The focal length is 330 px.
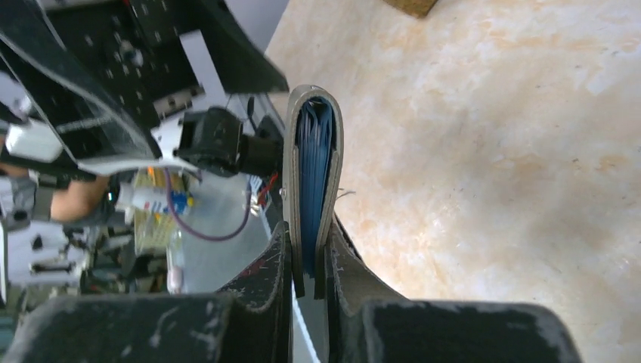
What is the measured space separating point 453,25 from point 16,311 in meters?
3.86

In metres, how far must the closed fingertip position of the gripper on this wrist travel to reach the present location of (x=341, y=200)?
0.26

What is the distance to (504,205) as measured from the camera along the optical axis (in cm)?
25.2

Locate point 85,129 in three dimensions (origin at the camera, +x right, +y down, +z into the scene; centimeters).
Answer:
(-14.2, -3.2, 19.4)

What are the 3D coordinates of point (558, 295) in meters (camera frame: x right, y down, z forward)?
(0.158, 0.074, 0.215)

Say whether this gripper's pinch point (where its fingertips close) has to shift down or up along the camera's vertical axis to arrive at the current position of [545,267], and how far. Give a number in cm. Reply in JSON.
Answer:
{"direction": "down", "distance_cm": 3.7}

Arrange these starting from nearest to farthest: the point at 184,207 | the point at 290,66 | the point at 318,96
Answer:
the point at 318,96 < the point at 290,66 < the point at 184,207

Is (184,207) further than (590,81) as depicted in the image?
Yes

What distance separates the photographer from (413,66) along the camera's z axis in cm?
34.8

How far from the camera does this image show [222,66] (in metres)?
0.25

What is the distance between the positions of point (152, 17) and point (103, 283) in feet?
10.85

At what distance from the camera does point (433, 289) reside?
287 mm

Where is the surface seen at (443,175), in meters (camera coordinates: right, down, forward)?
(0.112, -0.008, 0.298)

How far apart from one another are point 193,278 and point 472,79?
0.70 metres

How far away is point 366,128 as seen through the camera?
0.39 meters

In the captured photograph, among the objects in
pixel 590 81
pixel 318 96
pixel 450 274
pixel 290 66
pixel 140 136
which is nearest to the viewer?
pixel 318 96

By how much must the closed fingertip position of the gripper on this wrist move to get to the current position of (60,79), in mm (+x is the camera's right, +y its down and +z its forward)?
(-127, -73, 13)

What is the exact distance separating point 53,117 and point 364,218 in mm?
283

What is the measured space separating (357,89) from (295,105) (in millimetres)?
317

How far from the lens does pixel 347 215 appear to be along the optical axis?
391 millimetres

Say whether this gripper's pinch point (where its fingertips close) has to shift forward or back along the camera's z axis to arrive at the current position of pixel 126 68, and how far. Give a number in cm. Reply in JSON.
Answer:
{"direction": "forward", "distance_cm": 6.9}

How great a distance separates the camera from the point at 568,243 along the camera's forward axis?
0.707 ft

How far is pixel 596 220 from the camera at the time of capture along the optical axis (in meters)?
0.21

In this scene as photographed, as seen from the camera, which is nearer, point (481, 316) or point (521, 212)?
point (481, 316)

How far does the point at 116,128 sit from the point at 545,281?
0.29 meters

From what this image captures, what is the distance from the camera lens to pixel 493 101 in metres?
0.27
